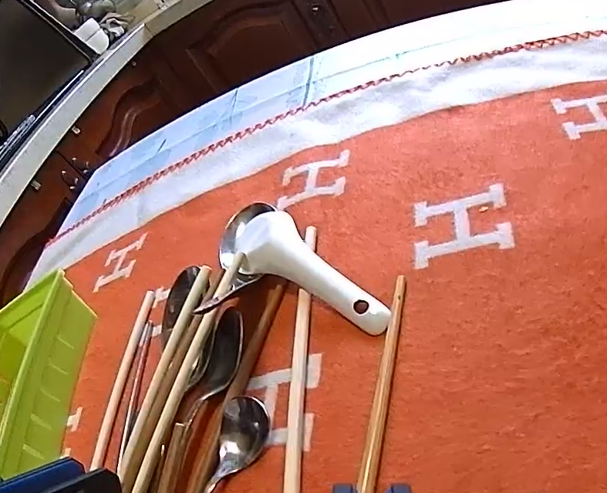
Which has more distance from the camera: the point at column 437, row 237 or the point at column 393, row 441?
point at column 437, row 237
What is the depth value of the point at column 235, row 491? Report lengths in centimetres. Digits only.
17.3
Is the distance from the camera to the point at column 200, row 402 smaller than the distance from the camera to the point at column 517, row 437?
no
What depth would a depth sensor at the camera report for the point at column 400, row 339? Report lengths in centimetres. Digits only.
18.4
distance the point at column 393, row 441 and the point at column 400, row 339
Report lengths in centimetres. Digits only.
4.3
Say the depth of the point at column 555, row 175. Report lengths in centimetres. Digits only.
20.5
